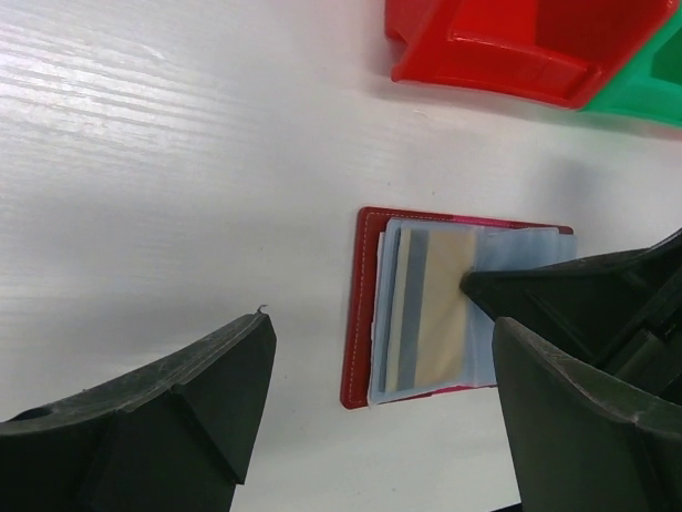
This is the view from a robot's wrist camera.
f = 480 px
[request] How far is the gold card near column 446, row 316 displaced sideways from the gripper fingers?
a. left by 3.2 cm b. right by 3.2 cm
[reply] b. right by 3.2 cm
[request] Forward distance along the tool axis, fingertips to the gold card near column 446, row 316?
a. 7.0 cm b. 27.9 cm c. 14.0 cm
[reply] a. 7.0 cm
[request] Left or right: where is the holder near column 367, row 299 relative to the jaws?
a. right b. left
[reply] b. left
[request] Approach-axis distance from fingertips to the holder near column 367, row 299, please.
a. 12.8 cm b. 26.9 cm c. 6.1 cm
[reply] c. 6.1 cm
